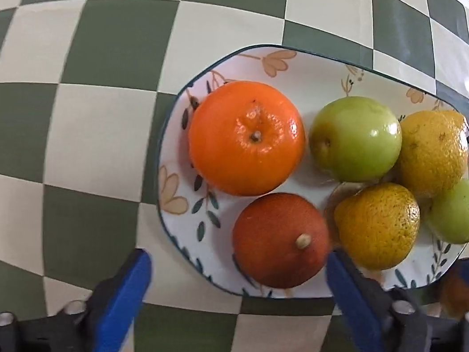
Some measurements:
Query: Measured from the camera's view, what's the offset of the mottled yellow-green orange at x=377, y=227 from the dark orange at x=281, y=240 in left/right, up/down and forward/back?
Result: Right: 0.056m, up: 0.003m and forward: 0.008m
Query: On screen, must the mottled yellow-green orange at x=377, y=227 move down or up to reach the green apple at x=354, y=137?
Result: Up
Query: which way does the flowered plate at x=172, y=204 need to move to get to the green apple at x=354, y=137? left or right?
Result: Right
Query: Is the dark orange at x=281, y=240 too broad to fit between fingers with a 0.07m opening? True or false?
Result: False
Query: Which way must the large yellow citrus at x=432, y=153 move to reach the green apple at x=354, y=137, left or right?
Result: Left
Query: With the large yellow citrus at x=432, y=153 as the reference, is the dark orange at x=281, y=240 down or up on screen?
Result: Down
